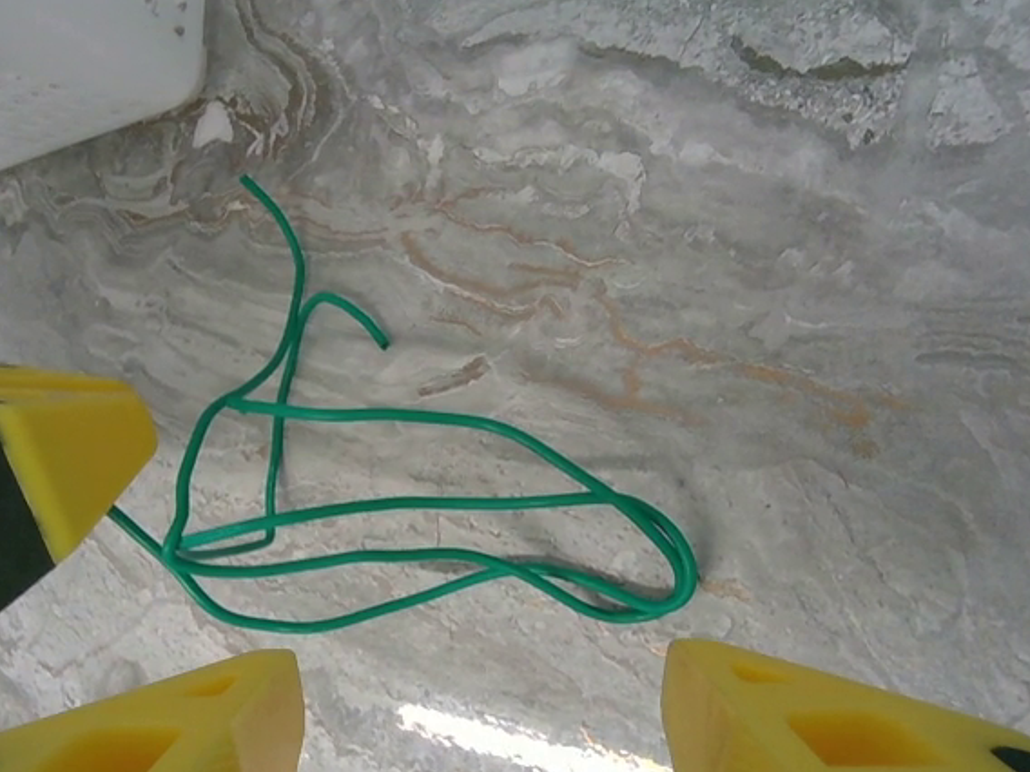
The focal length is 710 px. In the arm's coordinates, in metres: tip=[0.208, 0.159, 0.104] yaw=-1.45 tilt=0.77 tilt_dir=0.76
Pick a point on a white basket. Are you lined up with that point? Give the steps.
White basket: at (19, 66)
Going straight down, the gripper lands at: (664, 602)
Gap right in the image ~ -0.163 m
Gap up in the image ~ 0.157 m
Image right, in the arm's axes = (cos(yaw), sin(yaw)) = (cos(-1.45), sin(-1.45)) = (0.121, -0.993)
Image up, in the arm's axes = (-sin(yaw), cos(yaw)) = (0.993, 0.121)
Move = gap right * image right + gap up * image up = -0.163 * (0.121, -0.993) + 0.157 * (0.993, 0.121) = (0.136, 0.181) m
Goal = tip + move = (0.208, 0.159) + (0.136, 0.181) = (0.344, 0.340) m
Length of the move = sqrt(0.136**2 + 0.181**2) = 0.226 m
Lined up (within 0.02 m)? 0.226 >= 0.02, so no
